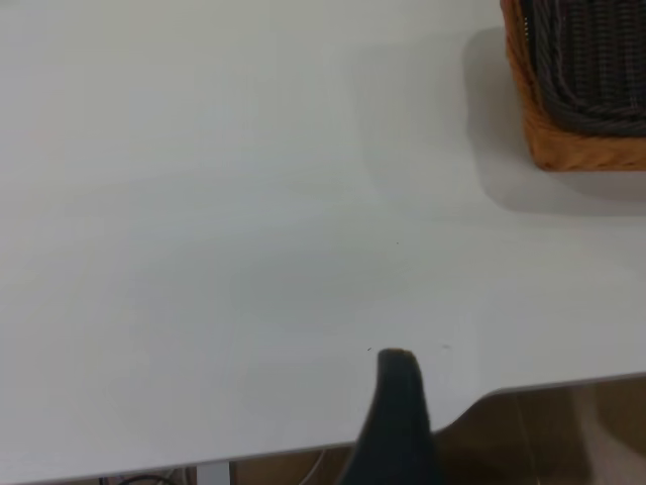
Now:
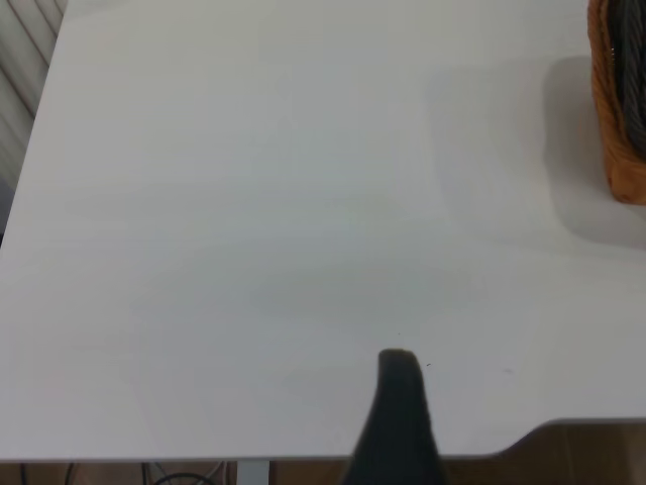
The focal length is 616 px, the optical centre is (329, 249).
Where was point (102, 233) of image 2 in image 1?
[20, 247]
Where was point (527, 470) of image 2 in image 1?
[480, 433]
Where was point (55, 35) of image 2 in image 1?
out of view
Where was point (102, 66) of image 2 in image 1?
[5, 69]
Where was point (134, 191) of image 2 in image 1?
[51, 199]
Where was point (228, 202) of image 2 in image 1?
[153, 202]
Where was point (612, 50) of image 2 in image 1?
[523, 20]
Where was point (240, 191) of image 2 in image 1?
[165, 190]
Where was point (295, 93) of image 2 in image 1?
[213, 83]
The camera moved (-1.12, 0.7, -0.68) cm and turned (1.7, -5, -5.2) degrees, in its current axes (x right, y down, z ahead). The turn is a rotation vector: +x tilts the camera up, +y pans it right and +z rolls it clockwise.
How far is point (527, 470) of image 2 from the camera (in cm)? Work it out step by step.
In image 1: (480, 433)
Lens distortion: small
With the camera's turn undone = (480, 433) rotated by (-1.7, 5, 5.2) degrees = (521, 474)
Shift in x = 521 - 527 = -6 px, too small to triangulate
Depth by eye ≈ 116.1 cm
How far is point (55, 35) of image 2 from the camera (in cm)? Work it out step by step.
In image 1: out of view, so can't triangulate
Depth by eye ≈ 71.3 cm
